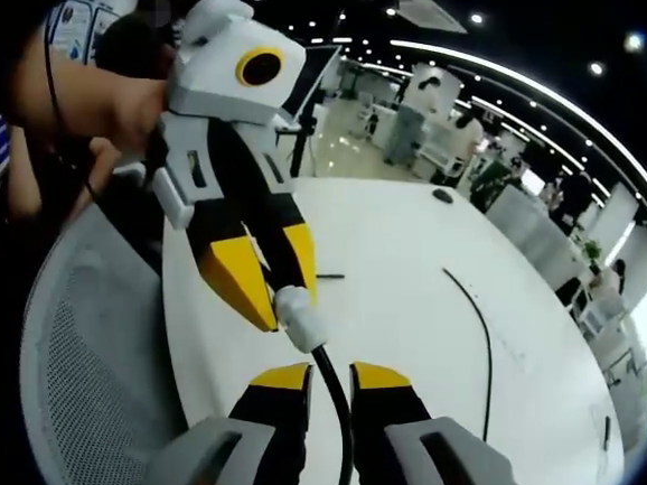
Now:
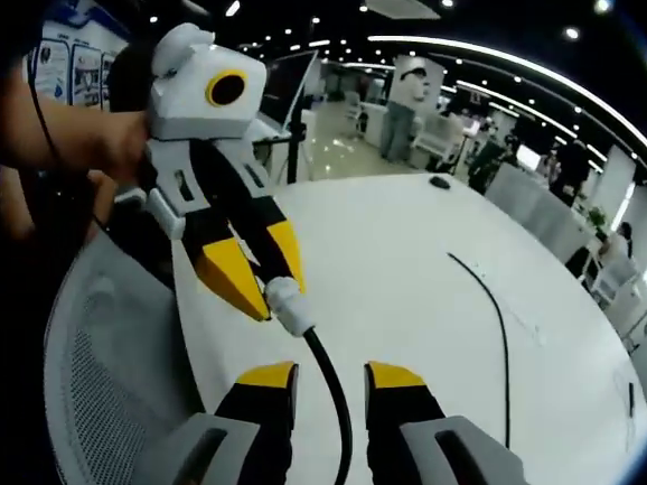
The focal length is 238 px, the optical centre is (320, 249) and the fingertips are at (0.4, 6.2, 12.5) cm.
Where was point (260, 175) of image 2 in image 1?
[280, 168]
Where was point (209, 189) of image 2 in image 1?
[224, 177]
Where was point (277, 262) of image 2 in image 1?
[290, 269]
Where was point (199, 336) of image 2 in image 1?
[182, 326]
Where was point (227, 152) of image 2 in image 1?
[248, 139]
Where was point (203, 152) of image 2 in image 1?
[221, 135]
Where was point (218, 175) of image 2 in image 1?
[236, 162]
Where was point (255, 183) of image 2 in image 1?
[275, 177]
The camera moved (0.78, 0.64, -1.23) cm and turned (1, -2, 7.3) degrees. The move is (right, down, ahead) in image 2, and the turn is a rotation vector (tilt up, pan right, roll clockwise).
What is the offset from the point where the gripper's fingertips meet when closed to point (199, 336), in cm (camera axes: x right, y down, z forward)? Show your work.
Same point in image 1: (182, 326)
Lens distortion: too large to triangulate
Estimated depth ≈ 28.2 cm
Right of the camera ≈ -16.7 cm
Down from the camera ≈ 12.0 cm
From the fingertips = (right, down, depth) − fingertips = (-16.7, 12.0, 28.2) − (0.4, 6.2, 12.5) = (-17.1, 5.8, 15.7) cm
Is that point where the fingertips would close? no
